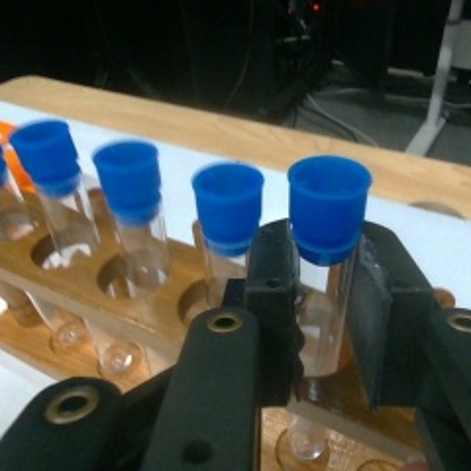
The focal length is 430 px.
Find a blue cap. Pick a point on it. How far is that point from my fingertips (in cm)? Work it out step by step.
Where the fingertips would meet: pixel (311, 259), depth ≈ 11.2 cm
Blue cap: pixel (328, 179), depth ≈ 7.4 cm
Forward = object depth - fingertip depth = 7.4 - 11.2 = -3.8 cm
Right of the fingertips ≈ 0.0 cm
Down from the fingertips ≈ -1.6 cm
Total distance = √(forward² + right² + down²) = √((-3.8)² + 0.0² + (-1.6)²) = 4.1 cm
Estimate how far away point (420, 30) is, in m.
1.892
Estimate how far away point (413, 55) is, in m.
1.975
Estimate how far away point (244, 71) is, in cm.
148.1
